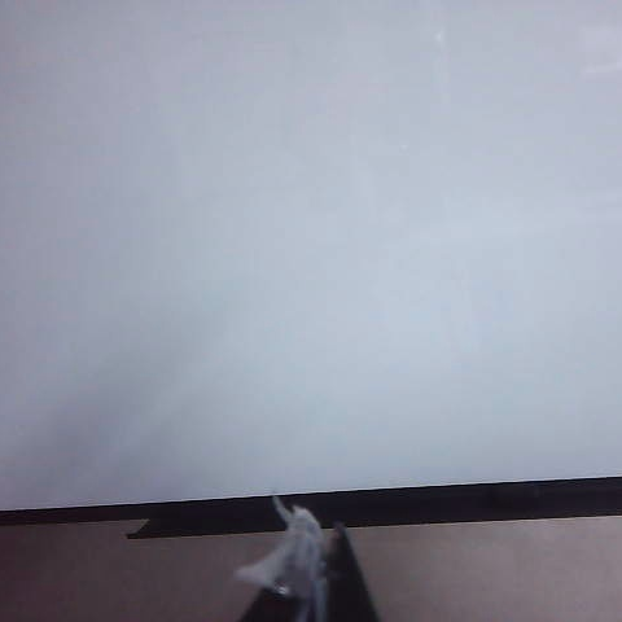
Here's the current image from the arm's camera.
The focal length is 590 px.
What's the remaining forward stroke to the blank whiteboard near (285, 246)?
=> 32.3 centimeters
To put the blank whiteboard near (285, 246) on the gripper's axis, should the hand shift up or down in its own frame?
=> down
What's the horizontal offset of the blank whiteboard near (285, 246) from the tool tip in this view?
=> left 6.0 centimeters
